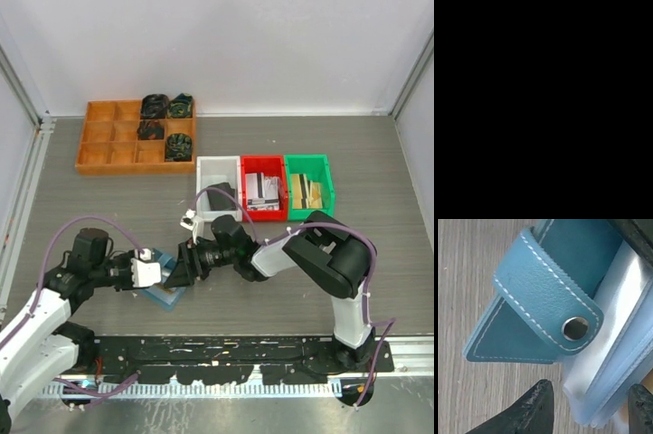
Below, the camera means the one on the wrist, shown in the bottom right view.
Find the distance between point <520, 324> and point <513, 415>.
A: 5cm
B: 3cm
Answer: A
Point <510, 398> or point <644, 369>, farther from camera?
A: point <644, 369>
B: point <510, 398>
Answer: B
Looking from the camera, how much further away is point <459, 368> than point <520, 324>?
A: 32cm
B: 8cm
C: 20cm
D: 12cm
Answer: D
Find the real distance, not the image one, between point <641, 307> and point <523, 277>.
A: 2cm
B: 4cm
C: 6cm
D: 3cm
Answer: B
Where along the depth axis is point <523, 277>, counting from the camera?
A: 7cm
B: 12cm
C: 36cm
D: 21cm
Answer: B
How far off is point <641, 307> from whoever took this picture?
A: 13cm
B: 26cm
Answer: A
